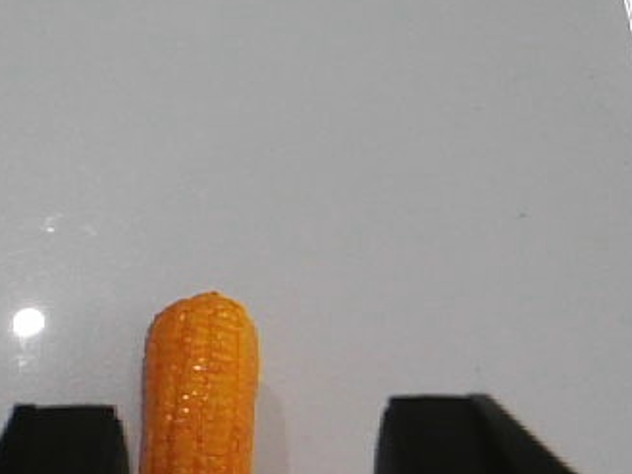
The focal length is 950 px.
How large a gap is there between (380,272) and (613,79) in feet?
0.57

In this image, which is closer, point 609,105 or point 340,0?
point 609,105

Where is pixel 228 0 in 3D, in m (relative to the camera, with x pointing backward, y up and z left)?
(-0.524, 0.132, 0.049)

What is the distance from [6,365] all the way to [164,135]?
140 mm

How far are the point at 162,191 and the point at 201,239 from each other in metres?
0.03

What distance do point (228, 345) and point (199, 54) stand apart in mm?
202

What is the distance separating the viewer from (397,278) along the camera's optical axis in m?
0.42

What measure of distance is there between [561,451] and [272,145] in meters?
0.19

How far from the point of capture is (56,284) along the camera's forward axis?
0.41 meters

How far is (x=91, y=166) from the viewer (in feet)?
1.47

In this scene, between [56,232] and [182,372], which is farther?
[56,232]

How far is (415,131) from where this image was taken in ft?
1.55

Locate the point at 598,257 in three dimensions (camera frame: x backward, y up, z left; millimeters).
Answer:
(-436, -9, -124)

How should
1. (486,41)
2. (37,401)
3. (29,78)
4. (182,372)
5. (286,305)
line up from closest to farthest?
1. (182,372)
2. (37,401)
3. (286,305)
4. (29,78)
5. (486,41)

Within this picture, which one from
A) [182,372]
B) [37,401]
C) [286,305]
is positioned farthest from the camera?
[286,305]

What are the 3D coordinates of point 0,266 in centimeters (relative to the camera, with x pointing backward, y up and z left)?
(-41.4, -1.3, 14.0)

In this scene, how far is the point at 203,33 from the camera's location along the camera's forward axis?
0.51 meters

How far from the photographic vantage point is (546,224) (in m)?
0.45

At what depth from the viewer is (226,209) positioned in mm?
440

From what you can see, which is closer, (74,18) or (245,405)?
(245,405)

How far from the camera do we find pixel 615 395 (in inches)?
15.64

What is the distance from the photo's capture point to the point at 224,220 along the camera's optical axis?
436 mm

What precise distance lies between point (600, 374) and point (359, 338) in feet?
0.32
